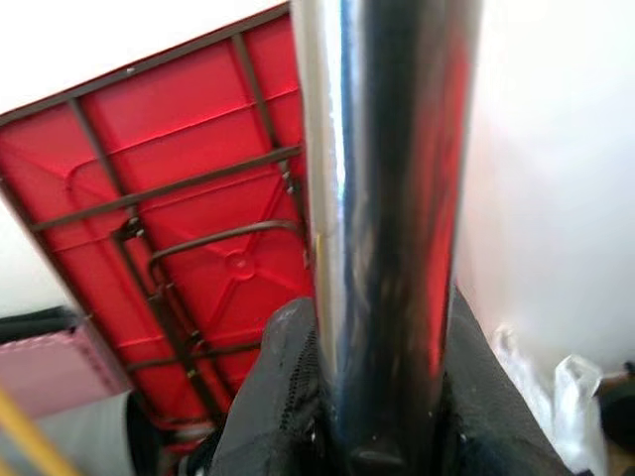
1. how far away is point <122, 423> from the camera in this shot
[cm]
95.9 cm, roughly.
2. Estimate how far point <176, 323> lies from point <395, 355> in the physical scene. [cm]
Looks like 92.6 cm.
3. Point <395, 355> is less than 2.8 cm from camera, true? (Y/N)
N
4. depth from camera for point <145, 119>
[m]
About 0.774 m from the camera.
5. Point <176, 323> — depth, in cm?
The camera is 90.6 cm from point <176, 323>.
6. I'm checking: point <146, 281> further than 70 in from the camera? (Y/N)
N
